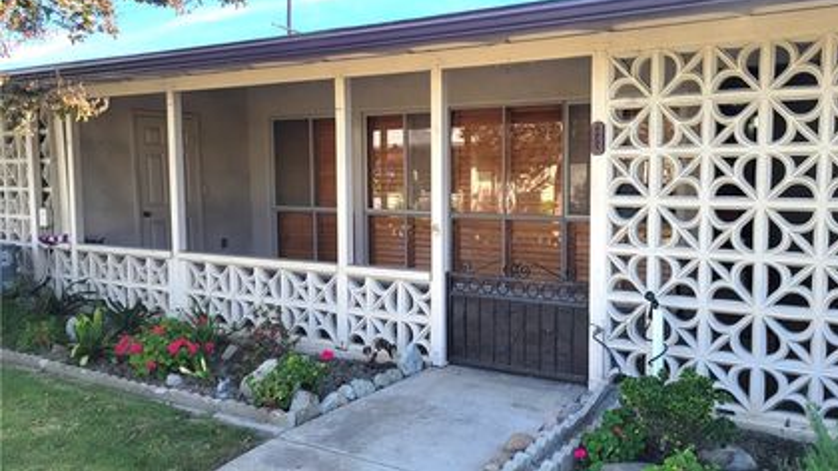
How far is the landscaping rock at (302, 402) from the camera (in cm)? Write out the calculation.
Edge pixels: (288, 409), (319, 400)
Physical size ~ 22.5 cm
Apparent size = sqrt((319 - 288)**2 + (409 - 400)**2) = 32 px
Focal length ~ 660 px
Depth = focal length * physical size / apparent size = 660 * 22.5 / 32 = 464.1 cm
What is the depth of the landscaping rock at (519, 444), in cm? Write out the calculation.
Edge pixels: (507, 452), (529, 433)
Physical size ~ 17.1 cm
Apparent size = sqrt((529 - 507)**2 + (452 - 433)**2) = 29 px
Depth = focal length * physical size / apparent size = 660 * 17.1 / 29 = 389.2 cm
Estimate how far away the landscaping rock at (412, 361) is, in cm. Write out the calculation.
Edge pixels: (410, 342), (410, 375)
Physical size ~ 27.6 cm
Apparent size = 375 - 342 = 33 px
Depth = focal length * physical size / apparent size = 660 * 27.6 / 33 = 552.0 cm
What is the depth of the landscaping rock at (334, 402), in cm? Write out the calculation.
Edge pixels: (320, 410), (346, 397)
Physical size ~ 21.4 cm
Apparent size = sqrt((346 - 320)**2 + (410 - 397)**2) = 29 px
Depth = focal length * physical size / apparent size = 660 * 21.4 / 29 = 487.0 cm
